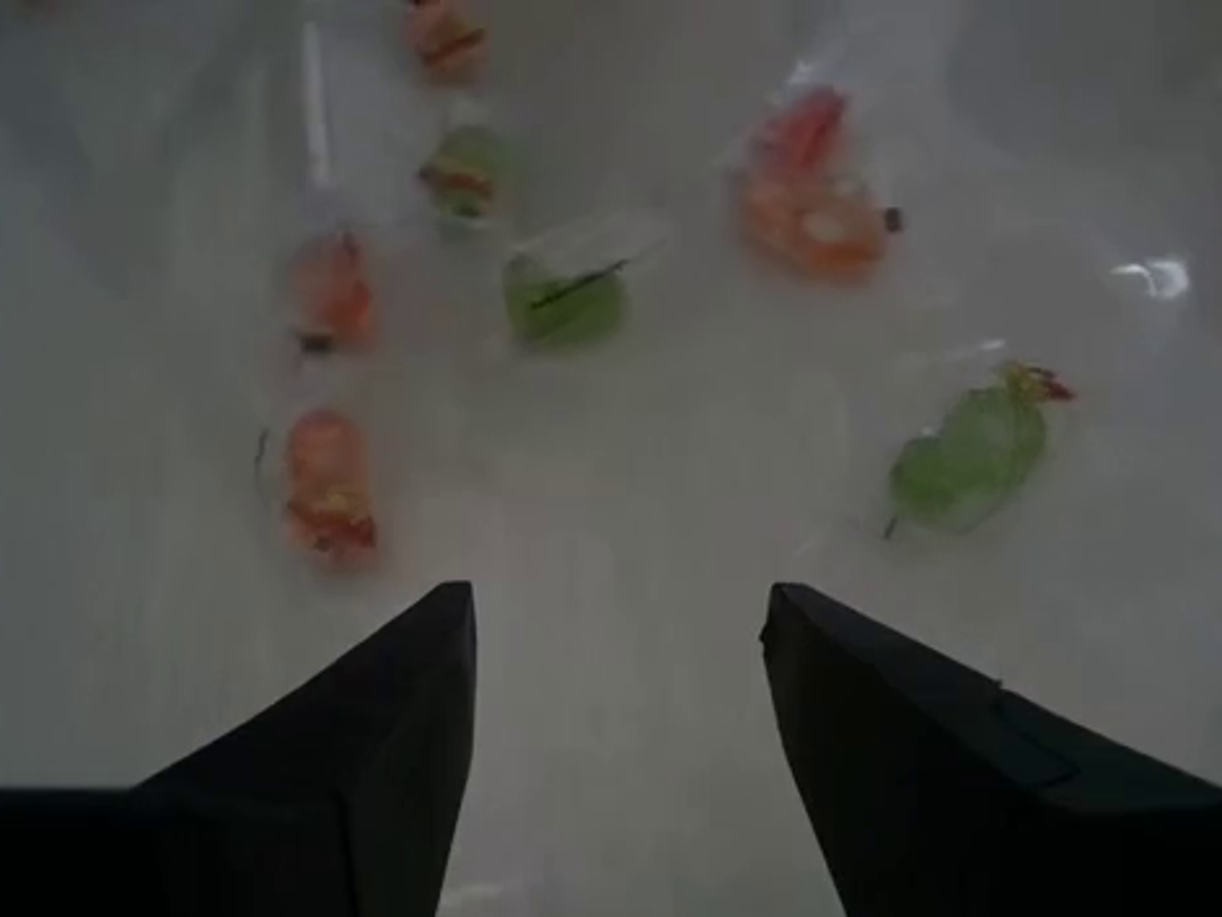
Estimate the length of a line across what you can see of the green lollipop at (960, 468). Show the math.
Actual span ≈ 5.9 cm
Edges: (887, 535), (1055, 382)
Apparent span = √((1055 − 887)² + (535 − 382)²) = 227 px
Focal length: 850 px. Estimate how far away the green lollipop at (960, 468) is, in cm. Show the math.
Depth = focal length × actual span ÷ apparent span = 850 × 5.9 ÷ 227 = 22.1 cm
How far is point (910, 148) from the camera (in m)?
0.302
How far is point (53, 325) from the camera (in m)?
0.280
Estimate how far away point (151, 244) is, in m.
0.299
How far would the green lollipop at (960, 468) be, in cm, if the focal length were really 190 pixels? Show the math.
Depth = focal length × actual span ÷ apparent span = 190 × 5.9 ÷ 227 = 4.9 cm
